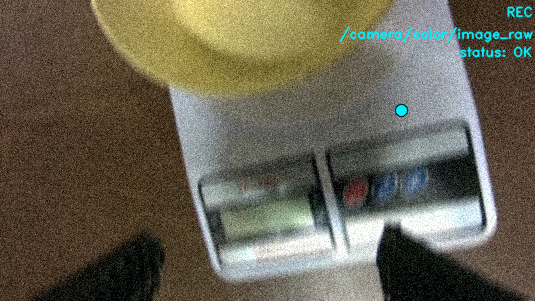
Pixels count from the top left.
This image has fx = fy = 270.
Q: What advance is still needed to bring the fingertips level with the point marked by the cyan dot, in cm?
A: Approximately 5.8cm
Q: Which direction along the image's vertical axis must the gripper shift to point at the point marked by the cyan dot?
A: Up
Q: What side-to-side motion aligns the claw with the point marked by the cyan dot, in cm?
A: Right 6.6cm
